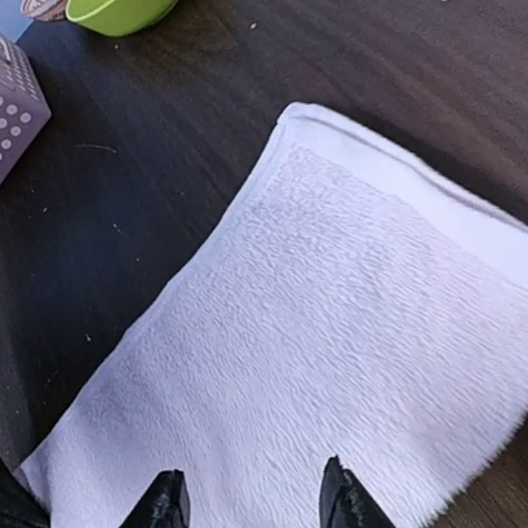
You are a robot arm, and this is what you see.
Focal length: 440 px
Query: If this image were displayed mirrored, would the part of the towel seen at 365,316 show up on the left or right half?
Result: left
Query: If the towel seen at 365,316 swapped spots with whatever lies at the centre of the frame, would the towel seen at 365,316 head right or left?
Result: left
